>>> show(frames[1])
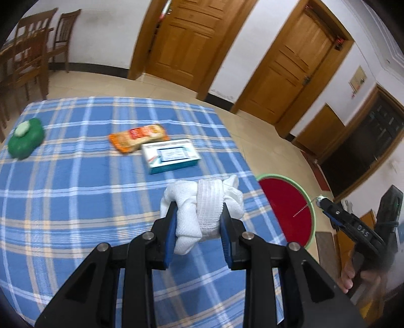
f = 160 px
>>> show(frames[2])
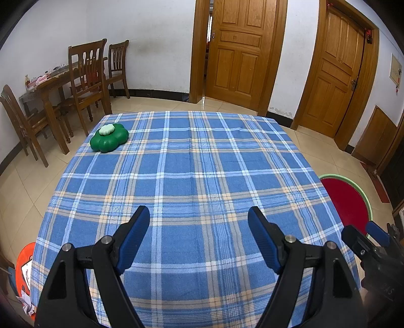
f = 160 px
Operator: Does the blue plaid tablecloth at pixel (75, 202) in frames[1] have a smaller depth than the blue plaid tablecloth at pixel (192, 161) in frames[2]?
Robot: Yes
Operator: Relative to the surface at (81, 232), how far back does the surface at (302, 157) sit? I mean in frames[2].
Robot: About 164 mm
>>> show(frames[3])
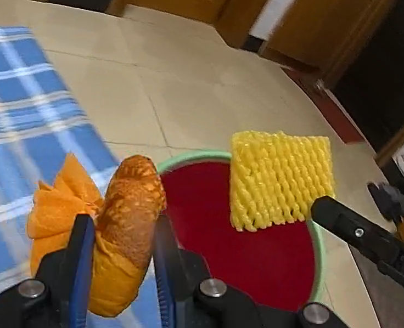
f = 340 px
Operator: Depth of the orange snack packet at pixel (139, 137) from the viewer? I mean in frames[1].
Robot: About 242 mm
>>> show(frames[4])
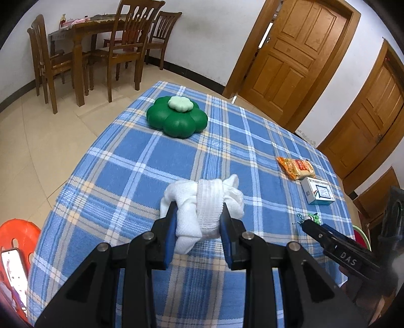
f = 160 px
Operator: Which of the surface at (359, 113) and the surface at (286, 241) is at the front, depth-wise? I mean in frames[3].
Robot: The surface at (286, 241)
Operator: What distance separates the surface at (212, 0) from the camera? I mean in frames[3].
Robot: About 2179 mm
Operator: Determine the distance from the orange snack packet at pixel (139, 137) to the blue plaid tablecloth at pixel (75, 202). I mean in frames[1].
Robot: About 145 mm
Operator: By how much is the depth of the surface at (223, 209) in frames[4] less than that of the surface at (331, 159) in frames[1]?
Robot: 1934 mm
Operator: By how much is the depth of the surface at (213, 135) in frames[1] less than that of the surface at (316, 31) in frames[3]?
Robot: 2019 mm
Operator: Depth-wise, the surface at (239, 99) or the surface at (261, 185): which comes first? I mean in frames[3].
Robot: The surface at (261, 185)
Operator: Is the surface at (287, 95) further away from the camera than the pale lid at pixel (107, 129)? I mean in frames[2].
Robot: Yes
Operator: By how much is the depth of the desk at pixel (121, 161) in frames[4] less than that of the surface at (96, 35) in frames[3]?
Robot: 1331 mm
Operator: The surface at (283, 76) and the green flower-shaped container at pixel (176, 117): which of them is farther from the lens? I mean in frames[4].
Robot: The surface at (283, 76)
